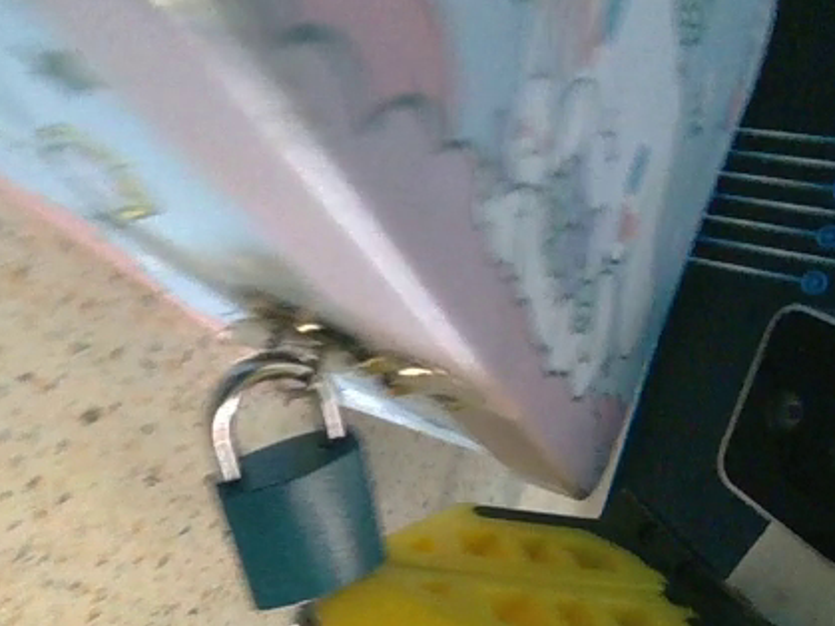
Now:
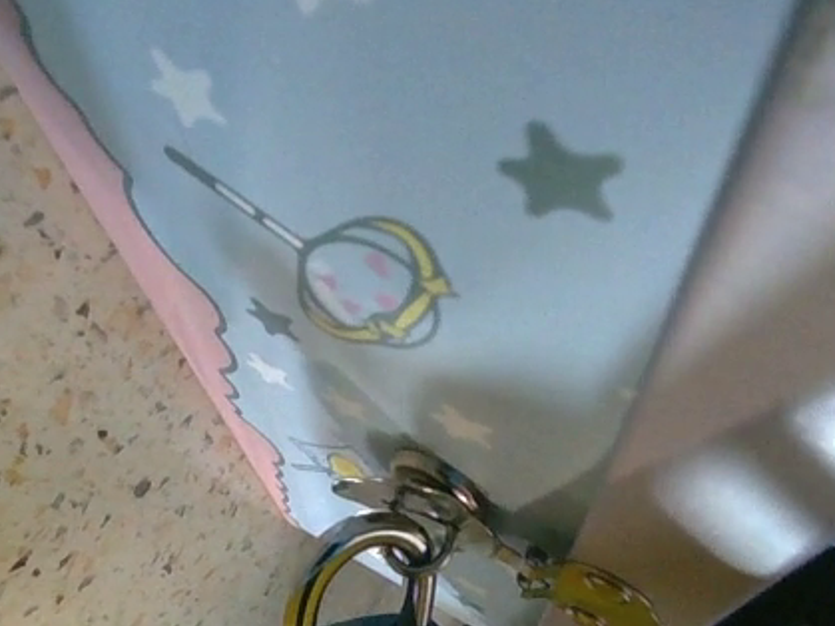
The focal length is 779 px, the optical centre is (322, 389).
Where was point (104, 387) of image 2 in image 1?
[12, 340]
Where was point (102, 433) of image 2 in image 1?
[26, 375]
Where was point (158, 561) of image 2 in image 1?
[140, 474]
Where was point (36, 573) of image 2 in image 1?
[8, 496]
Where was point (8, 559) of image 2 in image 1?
out of view
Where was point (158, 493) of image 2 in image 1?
[113, 417]
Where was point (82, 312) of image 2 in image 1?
out of view
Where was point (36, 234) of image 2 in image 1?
out of view
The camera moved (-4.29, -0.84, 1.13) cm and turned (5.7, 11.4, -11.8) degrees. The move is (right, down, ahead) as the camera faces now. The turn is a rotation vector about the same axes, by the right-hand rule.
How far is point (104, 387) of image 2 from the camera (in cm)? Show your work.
In image 1: (12, 340)
Lens distortion: small
Corrected for the turn = (12, 340) rotated by (-5.7, -11.4, 11.8) degrees = (-171, 331)
Disparity in x = -171 - 104 = -275 px
Pixels from centre = -171 - 322 = -493 px
Depth = (focal length × move right - pixels from centre × move ahead) / disparity = (779 × (-4.29) - (-493) × 1.13) / (-275) = (-3341.91 - (-557.09)) / (-275) = -2784.82 / (-275) = 10.1 cm
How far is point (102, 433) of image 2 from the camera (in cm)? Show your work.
In image 1: (26, 375)
Lens distortion: small
Corrected for the turn = (26, 375) rotated by (-5.7, -11.4, 11.8) degrees = (-165, 371)
Disparity in x = -165 - 102 = -267 px
Pixels from centre = -165 - 322 = -487 px
Depth = (focal length × move right - pixels from centre × move ahead) / disparity = (779 × (-4.29) - (-487) × 1.13) / (-267) = (-3341.91 - (-550.31)) / (-267) = -2791.6 / (-267) = 10.5 cm
